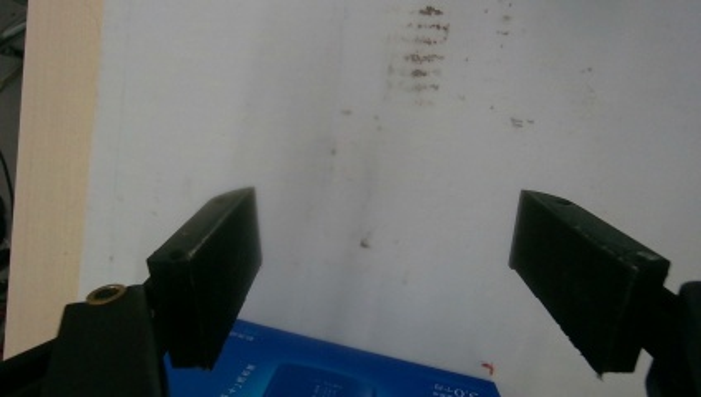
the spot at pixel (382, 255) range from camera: 0.278 metres
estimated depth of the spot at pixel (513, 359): 0.271 metres
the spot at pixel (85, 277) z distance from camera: 0.317 metres
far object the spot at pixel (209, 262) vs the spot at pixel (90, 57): The spot at pixel (90, 57)
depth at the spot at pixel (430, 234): 0.272 metres
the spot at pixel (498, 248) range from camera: 0.266 metres
